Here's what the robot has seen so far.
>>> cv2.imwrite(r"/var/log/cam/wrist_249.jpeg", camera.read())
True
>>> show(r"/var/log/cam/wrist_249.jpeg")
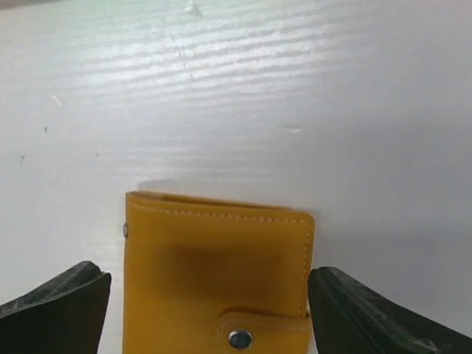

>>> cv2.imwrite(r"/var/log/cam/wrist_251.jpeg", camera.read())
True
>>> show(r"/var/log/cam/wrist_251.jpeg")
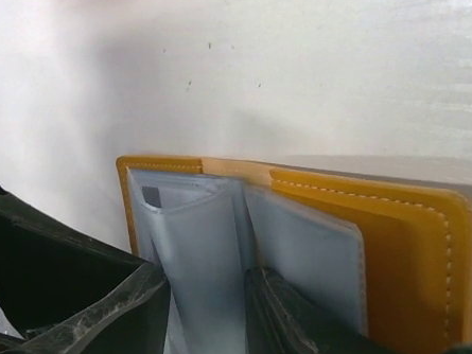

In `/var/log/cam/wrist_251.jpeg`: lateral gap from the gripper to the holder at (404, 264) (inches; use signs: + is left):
-1.8
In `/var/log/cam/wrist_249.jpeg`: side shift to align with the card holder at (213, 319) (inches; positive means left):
-0.1
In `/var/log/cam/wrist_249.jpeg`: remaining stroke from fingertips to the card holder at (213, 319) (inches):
0.4
